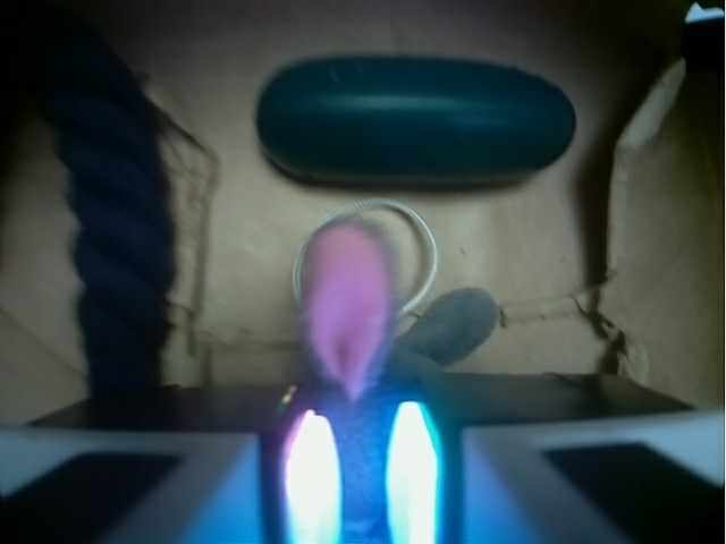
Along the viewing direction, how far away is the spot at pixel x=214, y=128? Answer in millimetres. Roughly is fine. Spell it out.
Eighty-four millimetres.
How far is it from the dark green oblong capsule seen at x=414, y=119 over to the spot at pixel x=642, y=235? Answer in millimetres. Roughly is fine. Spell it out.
Seventy-three millimetres.
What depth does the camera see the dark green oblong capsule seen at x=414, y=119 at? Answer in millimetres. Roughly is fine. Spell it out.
Seventy-three millimetres.
